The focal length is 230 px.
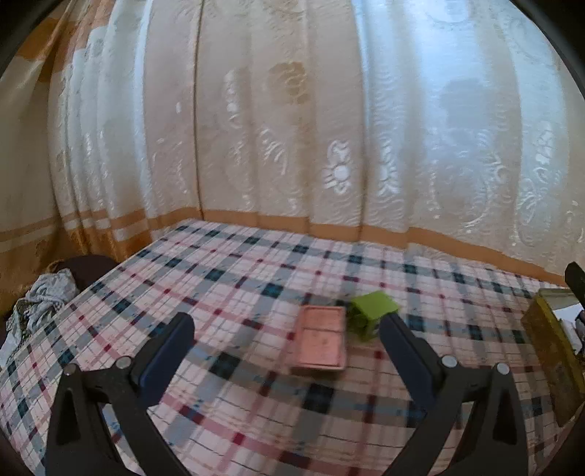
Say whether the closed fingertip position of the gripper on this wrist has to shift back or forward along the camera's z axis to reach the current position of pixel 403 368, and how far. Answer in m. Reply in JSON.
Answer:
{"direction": "back", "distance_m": 0.057}

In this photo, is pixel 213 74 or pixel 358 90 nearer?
pixel 358 90

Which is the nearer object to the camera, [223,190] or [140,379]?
[140,379]

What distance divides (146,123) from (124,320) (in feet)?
1.204

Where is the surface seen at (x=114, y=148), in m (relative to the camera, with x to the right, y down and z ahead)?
(-0.416, -0.246, 0.381)

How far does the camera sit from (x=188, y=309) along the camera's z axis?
0.224 meters

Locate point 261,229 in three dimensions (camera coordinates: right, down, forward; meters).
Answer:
(-0.045, -0.038, 0.404)

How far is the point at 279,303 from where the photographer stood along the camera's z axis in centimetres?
23.8

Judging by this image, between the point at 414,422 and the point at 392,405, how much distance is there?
0.025 meters

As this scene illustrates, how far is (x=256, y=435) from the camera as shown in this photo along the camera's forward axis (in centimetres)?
11.5

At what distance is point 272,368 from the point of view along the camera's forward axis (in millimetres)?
167

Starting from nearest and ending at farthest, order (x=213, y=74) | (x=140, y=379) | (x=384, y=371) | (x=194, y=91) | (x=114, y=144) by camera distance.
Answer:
(x=140, y=379) → (x=384, y=371) → (x=213, y=74) → (x=194, y=91) → (x=114, y=144)

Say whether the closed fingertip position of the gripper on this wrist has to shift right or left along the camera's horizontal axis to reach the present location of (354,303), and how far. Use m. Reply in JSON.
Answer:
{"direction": "right", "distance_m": 0.063}

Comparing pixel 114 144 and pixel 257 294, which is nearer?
pixel 257 294

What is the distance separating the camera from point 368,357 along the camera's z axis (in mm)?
172

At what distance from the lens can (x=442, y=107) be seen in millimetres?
224

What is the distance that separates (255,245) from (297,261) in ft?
0.260

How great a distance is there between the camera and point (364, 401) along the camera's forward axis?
13.6cm

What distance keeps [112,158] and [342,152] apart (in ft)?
1.719

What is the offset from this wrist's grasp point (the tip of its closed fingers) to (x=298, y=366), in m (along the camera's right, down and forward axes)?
(0.009, 0.054, 0.024)

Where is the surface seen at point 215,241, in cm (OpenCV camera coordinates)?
(-12.0, -1.5, 36.7)

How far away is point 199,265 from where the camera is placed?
0.301 m

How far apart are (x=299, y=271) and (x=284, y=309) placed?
7.2cm

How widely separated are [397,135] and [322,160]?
117 mm

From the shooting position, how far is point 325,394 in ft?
0.474

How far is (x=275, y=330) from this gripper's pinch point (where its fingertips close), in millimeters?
86

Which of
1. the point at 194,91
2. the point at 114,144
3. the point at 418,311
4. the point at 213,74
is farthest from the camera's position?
the point at 114,144
